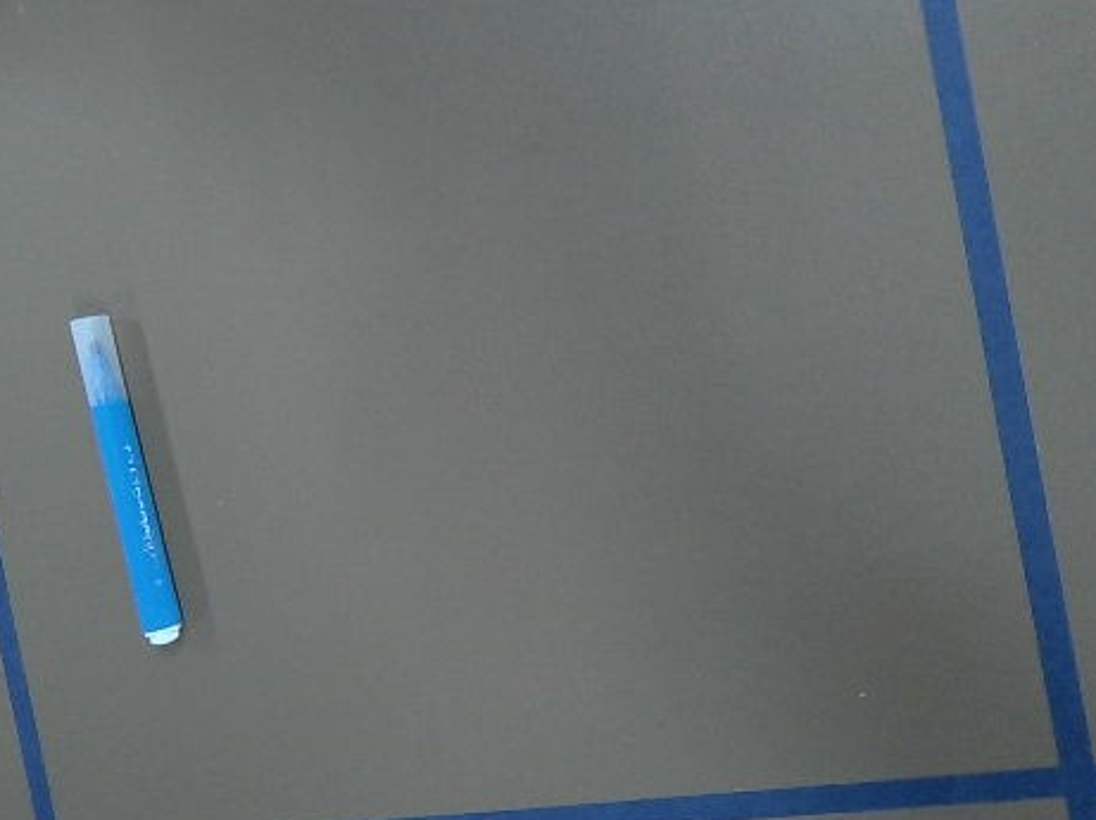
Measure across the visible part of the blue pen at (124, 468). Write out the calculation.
Physical span ≈ 13.3 cm
Opposite edges: (88, 316), (167, 642)
Span in pixels = √((167 − 88)² + (642 − 316)²) = 335 px
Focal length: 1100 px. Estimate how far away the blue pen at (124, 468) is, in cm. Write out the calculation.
Depth = focal length × physical span ÷ span in pixels = 1100 × 13.3 ÷ 335 = 43.7 cm
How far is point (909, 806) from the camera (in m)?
0.366
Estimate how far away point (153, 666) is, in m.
0.447
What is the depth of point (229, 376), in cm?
43.2
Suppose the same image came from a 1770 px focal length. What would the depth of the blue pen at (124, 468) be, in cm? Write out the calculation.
Depth = focal length × physical span ÷ span in pixels = 1770 × 13.3 ÷ 335 = 70.3 cm
